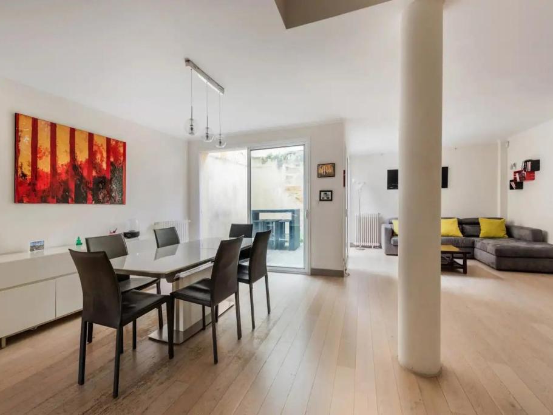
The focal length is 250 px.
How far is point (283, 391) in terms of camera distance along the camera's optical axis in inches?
63.1

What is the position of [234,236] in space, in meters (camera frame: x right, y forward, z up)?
(-0.62, 3.59, -0.43)

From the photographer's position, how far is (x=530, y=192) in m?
4.90

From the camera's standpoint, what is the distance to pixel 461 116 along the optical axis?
4018 mm

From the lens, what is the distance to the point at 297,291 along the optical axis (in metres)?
3.44

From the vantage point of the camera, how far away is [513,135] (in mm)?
5317

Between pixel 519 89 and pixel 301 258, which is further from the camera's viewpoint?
pixel 301 258

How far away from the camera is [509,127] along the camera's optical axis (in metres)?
4.69

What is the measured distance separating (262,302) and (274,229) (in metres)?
1.83

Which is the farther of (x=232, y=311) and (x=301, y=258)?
(x=301, y=258)

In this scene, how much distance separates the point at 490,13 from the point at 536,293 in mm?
3508

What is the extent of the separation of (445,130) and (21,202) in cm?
668

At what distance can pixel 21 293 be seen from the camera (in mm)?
2277

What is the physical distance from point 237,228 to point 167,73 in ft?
6.88

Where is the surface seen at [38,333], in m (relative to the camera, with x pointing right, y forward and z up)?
(-2.34, 2.42, -1.24)

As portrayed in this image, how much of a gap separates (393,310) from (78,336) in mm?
3263

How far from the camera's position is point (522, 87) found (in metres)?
3.00

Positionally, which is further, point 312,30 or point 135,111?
point 135,111

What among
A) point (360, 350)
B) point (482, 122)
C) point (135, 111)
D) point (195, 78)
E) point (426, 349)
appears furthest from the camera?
point (482, 122)

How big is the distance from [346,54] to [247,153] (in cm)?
274

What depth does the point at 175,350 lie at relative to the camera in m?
2.08

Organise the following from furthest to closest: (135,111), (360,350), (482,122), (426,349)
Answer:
(482,122) > (135,111) > (360,350) > (426,349)

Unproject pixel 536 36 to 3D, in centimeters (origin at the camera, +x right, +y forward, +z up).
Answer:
(220, 208, 145)
